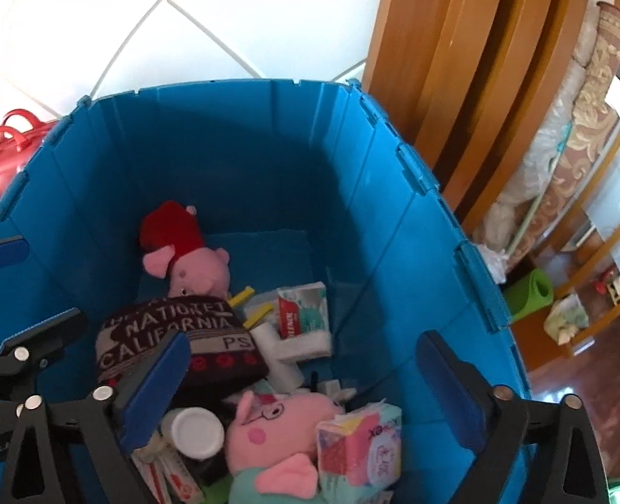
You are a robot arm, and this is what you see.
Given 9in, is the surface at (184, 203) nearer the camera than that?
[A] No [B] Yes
A
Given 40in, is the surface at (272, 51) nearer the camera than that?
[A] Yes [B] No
A
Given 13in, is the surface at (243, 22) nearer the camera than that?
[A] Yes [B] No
B
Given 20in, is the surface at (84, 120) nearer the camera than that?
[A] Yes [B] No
A
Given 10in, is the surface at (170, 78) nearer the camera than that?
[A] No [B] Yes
A
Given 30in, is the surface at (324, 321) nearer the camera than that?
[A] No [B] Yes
B
